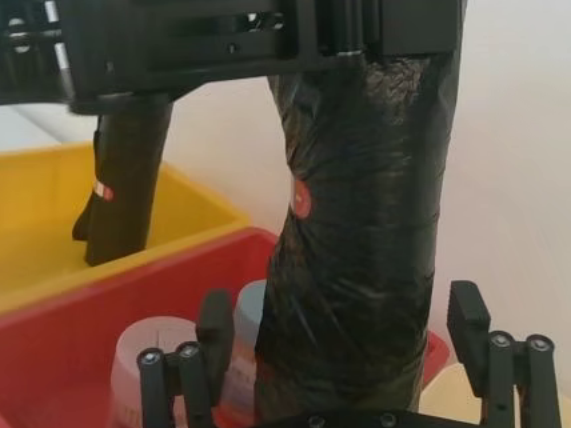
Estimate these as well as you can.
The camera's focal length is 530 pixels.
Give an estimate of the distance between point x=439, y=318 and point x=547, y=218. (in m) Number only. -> 0.112
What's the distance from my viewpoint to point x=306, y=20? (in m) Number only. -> 0.102
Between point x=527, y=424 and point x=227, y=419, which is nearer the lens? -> point x=527, y=424
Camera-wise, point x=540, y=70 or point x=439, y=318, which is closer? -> point x=540, y=70
